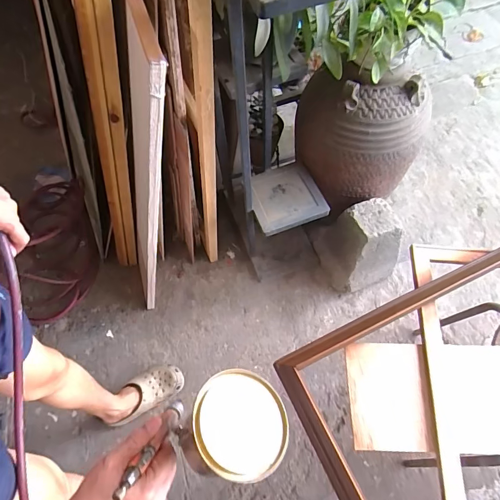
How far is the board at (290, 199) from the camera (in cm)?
107.9
